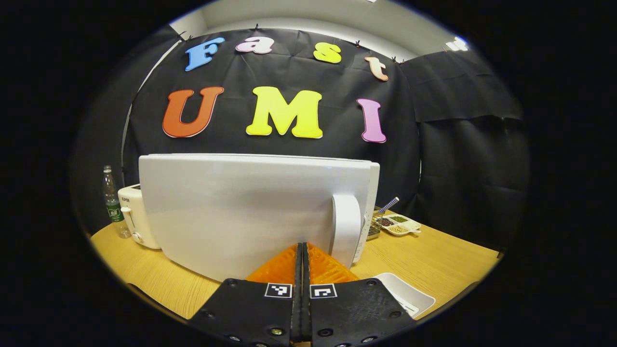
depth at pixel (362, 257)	29.0 centimetres.
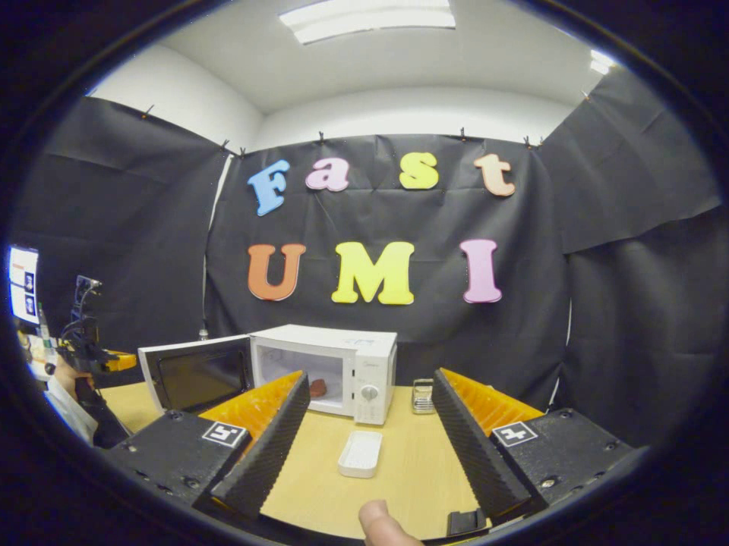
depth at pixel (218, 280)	108.9 centimetres.
